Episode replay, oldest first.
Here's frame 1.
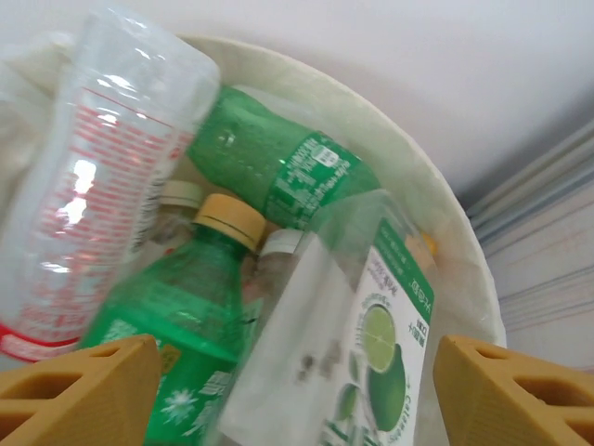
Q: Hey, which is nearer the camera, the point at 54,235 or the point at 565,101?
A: The point at 54,235.
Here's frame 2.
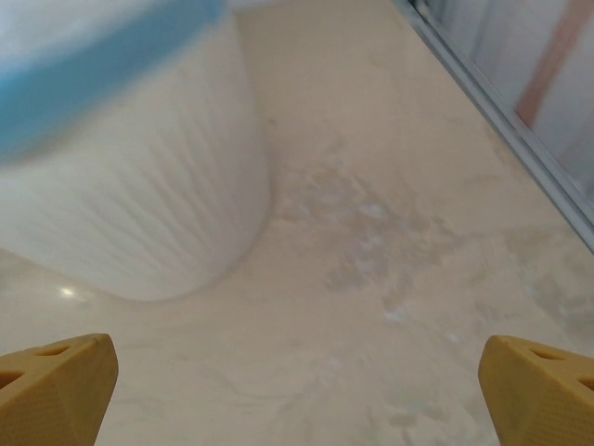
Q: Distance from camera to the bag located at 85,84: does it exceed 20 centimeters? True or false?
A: False.
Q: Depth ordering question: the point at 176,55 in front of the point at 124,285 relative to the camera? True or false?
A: True.
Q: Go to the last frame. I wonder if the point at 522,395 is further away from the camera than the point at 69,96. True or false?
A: False.
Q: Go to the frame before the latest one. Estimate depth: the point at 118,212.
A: 14.0 centimeters.
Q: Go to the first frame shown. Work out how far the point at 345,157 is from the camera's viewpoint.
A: 19.2 centimeters.
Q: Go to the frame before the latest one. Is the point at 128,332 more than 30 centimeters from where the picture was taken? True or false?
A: False.
